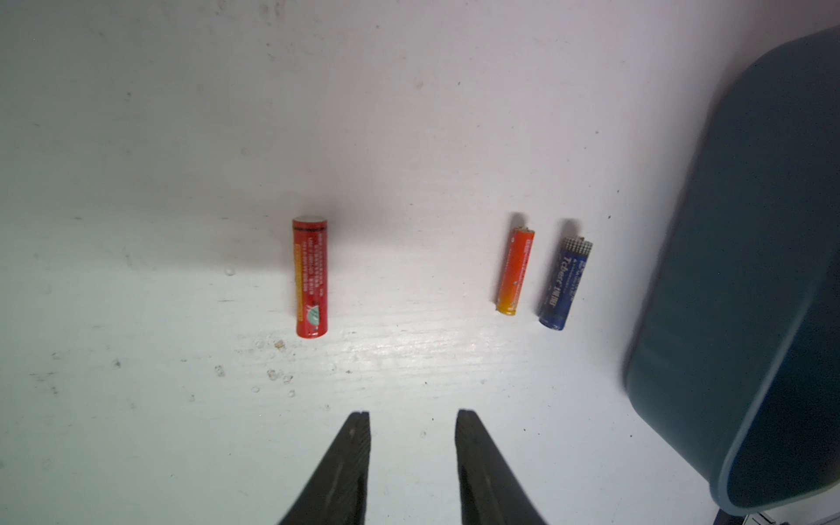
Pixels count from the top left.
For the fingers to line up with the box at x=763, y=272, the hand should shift 15.7 cm to the right.
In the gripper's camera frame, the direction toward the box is up.
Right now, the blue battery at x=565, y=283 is 10.6 cm from the gripper tips.
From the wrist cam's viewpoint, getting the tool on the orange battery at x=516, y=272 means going up.
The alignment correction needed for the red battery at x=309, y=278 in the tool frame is 4.5 cm to the left and 2.6 cm up.
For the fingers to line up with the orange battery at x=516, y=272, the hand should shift 5.0 cm to the right.
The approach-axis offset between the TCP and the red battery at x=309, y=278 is 4.4 cm.
